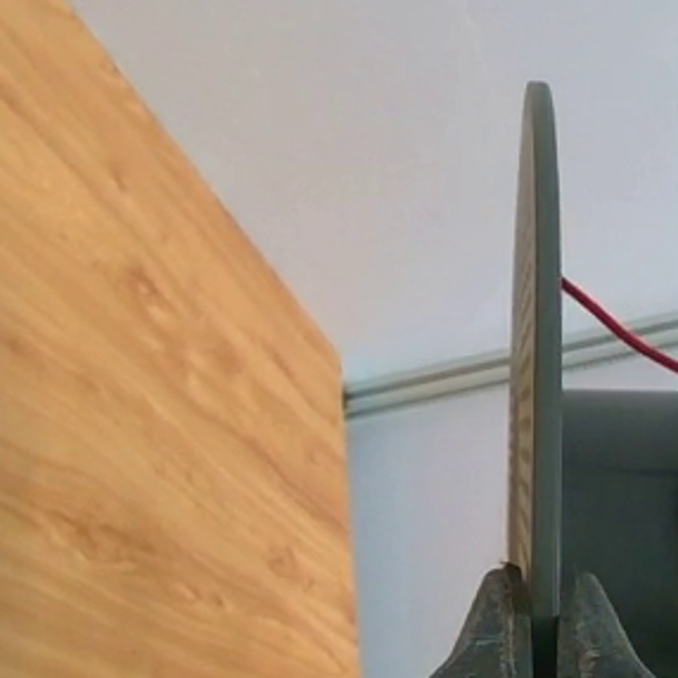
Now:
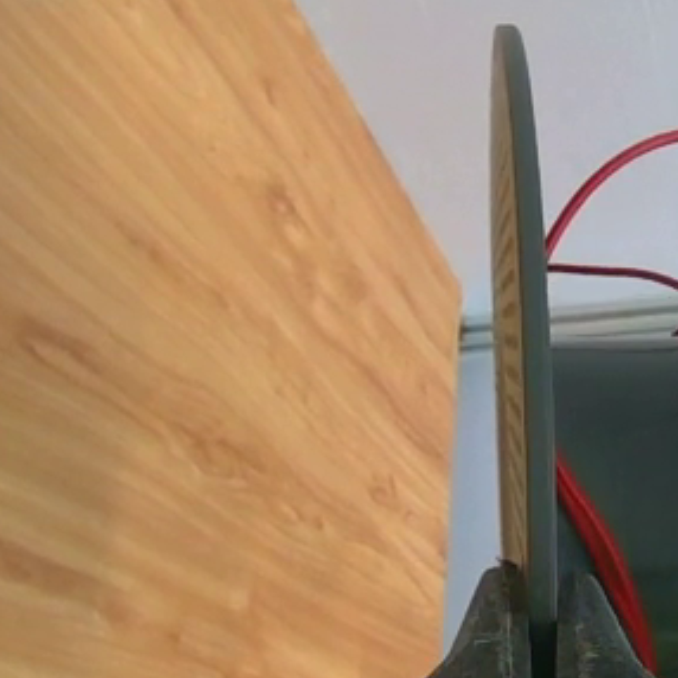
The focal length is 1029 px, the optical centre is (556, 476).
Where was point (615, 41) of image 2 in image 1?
[456, 97]
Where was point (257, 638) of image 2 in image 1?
out of view
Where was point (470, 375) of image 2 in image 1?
[359, 441]
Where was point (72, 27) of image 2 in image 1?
out of view
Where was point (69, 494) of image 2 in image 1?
out of view
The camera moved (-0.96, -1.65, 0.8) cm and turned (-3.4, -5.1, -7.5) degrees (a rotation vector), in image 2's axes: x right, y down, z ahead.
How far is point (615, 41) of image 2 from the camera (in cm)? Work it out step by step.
In image 1: (456, 97)
Lens distortion: small
Corrected for the turn = (456, 97) rotated by (3.4, 5.1, 7.5) degrees = (602, 23)
Parallax in y = 23 − 41 = -18 px
Pixels from centre = 23 − 476 = -453 px
Depth = (focal length × move down − pixels from centre × move ahead) / parallax = (1029 × (-1.65) − (-453) × 0.8) / (-18) = (-1697.85 − (-362.4)) / (-18) = -1335.45 / (-18) = 74.2 cm
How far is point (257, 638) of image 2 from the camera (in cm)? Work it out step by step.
In image 1: out of view, so can't triangulate
Estimated depth ≈ 59.2 cm
